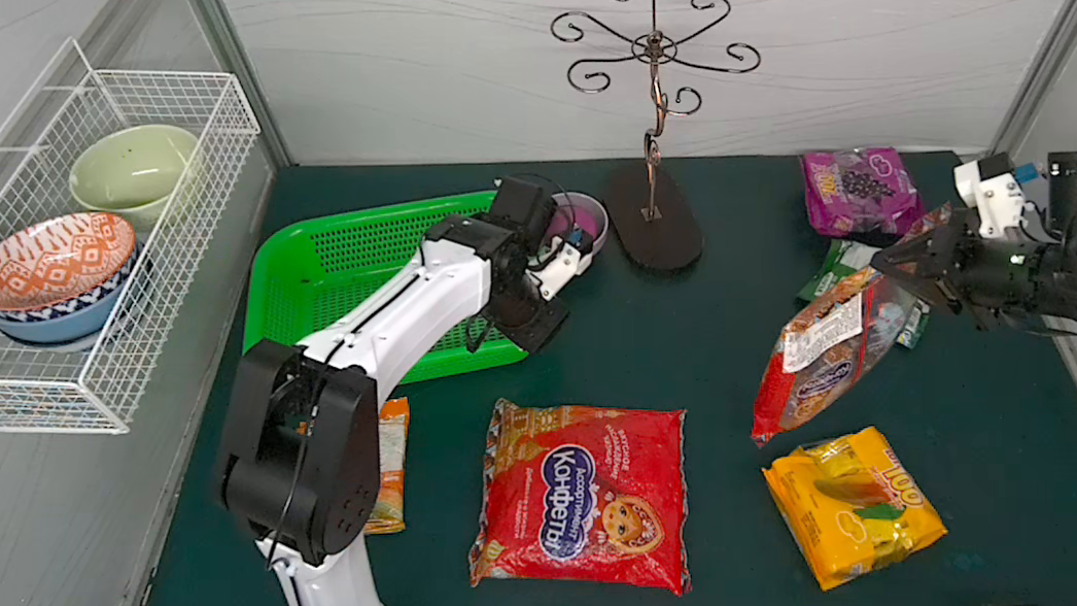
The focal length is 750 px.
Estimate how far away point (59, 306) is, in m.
0.572
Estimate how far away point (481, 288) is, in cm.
64.2
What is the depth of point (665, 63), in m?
0.914
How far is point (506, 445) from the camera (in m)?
0.895
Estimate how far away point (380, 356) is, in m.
0.523
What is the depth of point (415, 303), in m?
0.577
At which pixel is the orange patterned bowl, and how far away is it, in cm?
(40, 262), 64.3 cm
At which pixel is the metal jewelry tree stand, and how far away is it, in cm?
(654, 213), 114.5 cm
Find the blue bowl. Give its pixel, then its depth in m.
(76, 320), 0.580 m
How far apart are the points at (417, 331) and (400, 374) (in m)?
0.034
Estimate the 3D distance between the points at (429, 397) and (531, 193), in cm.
35.8
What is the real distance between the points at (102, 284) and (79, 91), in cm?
27.5
